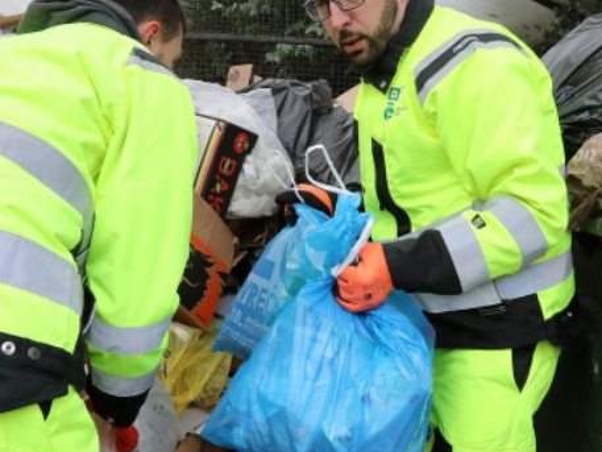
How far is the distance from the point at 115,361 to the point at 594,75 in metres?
1.66

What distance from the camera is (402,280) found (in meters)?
1.64

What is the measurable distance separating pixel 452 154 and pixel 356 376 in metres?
0.54

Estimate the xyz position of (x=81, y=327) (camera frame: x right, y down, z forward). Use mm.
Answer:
(-392, 180, 1323)

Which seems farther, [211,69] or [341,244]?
[211,69]

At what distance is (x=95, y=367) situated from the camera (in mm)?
1452

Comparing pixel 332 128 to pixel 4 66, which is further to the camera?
pixel 332 128

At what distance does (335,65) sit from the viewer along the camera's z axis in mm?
7340

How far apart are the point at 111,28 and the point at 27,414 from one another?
31.8 inches

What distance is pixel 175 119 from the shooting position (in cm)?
143

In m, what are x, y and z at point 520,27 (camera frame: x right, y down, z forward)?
(1.88, -1.70, 6.18)

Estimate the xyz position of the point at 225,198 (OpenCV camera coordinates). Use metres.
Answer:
(-0.27, -0.10, 2.62)

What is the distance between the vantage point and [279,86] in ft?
10.7

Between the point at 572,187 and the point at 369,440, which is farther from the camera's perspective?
the point at 572,187

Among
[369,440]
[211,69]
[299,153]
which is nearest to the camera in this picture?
[369,440]

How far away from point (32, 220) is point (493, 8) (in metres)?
5.60

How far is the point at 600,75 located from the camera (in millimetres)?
2202

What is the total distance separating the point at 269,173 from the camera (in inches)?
105

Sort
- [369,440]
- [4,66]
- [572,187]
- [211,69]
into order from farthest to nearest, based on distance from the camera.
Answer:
[211,69] > [572,187] > [369,440] > [4,66]

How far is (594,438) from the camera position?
72.8 inches

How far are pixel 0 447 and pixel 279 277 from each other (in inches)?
41.3

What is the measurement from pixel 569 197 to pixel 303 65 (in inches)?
226

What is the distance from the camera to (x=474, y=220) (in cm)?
160
